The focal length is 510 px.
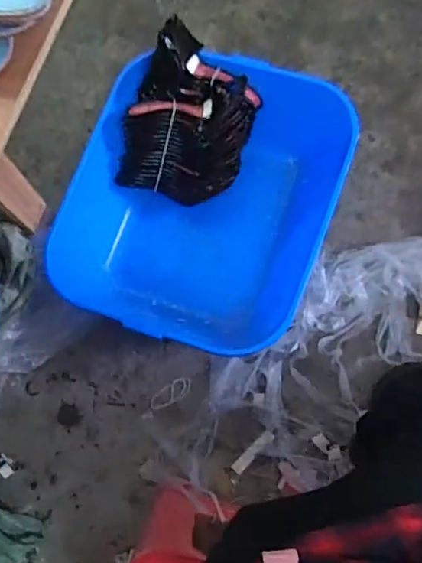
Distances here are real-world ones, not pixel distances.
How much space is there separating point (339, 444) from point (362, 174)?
0.606 metres

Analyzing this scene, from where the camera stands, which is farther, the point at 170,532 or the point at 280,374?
the point at 280,374

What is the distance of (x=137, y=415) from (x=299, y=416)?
1.122 ft

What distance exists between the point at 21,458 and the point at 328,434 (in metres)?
0.658

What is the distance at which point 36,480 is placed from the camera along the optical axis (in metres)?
1.046

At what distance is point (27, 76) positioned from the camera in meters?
0.513

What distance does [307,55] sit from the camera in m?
1.337

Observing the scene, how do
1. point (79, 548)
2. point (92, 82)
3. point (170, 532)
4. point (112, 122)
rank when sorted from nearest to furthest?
point (170, 532) < point (79, 548) < point (112, 122) < point (92, 82)

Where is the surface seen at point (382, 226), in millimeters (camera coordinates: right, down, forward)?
(380, -115, 1205)

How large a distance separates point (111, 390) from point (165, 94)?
625mm

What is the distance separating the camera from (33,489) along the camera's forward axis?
1.037 m

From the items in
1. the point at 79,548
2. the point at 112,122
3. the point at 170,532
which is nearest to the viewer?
the point at 170,532

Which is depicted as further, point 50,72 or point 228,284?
point 50,72

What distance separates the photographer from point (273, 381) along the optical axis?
3.529 feet

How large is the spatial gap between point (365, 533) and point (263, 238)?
0.774 meters

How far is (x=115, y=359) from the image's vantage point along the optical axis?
1.109 m

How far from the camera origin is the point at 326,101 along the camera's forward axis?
3.661 ft

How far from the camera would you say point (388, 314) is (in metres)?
1.108

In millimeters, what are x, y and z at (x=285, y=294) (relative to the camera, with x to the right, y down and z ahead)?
(160, 36, 1147)

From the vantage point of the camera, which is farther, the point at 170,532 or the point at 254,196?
the point at 254,196

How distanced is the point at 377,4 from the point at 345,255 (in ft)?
2.065

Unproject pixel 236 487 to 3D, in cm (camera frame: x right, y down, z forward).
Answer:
(5.2, 42.7, 101.9)

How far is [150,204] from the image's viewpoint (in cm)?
117.2
